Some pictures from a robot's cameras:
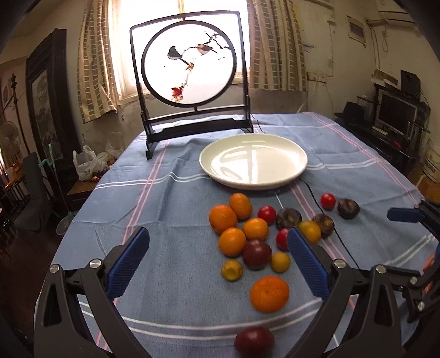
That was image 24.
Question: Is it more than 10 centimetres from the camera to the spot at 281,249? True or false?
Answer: true

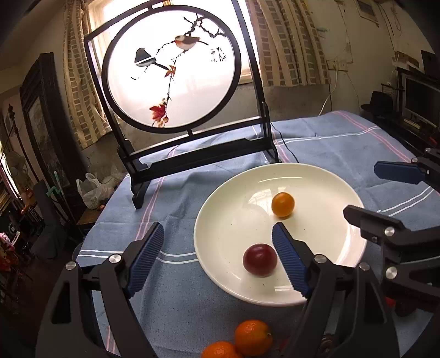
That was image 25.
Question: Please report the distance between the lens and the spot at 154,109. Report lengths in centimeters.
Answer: approximately 32.0 centimetres

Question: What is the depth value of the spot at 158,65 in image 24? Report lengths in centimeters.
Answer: approximately 40.2 centimetres

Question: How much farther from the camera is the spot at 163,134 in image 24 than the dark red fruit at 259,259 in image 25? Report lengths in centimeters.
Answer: 37.2 centimetres

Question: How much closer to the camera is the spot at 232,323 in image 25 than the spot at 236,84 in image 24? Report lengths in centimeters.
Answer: 92.9 centimetres

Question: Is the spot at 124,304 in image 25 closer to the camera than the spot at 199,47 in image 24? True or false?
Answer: true

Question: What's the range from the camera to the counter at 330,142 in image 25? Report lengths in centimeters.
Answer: approximately 38.6 centimetres

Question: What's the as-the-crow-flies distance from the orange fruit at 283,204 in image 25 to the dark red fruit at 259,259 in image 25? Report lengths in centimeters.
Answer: approximately 9.4 centimetres

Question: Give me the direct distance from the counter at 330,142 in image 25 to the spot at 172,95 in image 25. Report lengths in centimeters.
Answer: approximately 41.8 centimetres

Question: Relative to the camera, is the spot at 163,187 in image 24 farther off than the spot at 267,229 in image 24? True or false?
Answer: true

